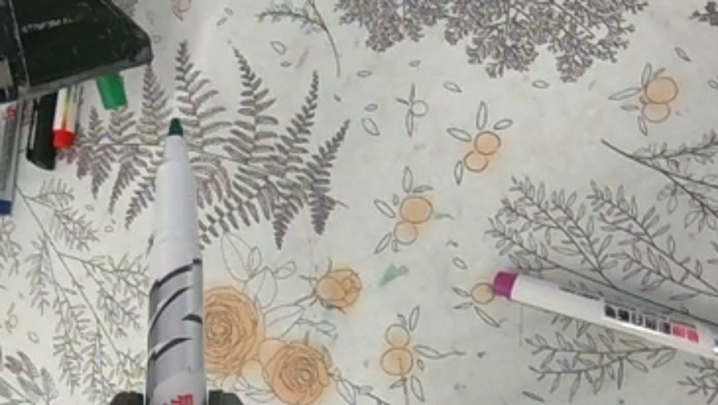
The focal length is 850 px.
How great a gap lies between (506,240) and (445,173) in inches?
1.42

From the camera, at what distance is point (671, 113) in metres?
0.333

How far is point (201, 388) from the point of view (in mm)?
138

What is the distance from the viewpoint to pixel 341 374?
34.9cm

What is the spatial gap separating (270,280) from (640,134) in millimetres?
151

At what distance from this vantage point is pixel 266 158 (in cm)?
38.1

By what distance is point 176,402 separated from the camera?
0.432 feet

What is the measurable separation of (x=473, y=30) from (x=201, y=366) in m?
0.250

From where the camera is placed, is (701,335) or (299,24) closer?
(701,335)

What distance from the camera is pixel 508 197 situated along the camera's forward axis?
1.128ft

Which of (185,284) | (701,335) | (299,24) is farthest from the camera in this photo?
(299,24)

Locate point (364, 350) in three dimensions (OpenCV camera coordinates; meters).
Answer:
(0.002, 0.060, 0.348)

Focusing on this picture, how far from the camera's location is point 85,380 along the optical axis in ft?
1.271

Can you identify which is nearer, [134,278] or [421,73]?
[421,73]

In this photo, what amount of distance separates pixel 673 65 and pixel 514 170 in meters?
0.063

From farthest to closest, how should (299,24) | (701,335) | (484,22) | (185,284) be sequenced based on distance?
1. (299,24)
2. (484,22)
3. (701,335)
4. (185,284)

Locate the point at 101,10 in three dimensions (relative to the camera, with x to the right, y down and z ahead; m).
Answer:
(-0.105, -0.078, 0.343)

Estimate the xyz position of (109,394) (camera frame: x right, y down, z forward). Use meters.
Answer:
(-0.117, 0.090, 0.382)

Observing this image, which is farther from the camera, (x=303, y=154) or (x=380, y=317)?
(x=303, y=154)

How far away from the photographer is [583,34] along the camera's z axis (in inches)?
13.74

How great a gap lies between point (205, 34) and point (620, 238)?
0.203m

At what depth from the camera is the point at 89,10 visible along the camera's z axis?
0.337m
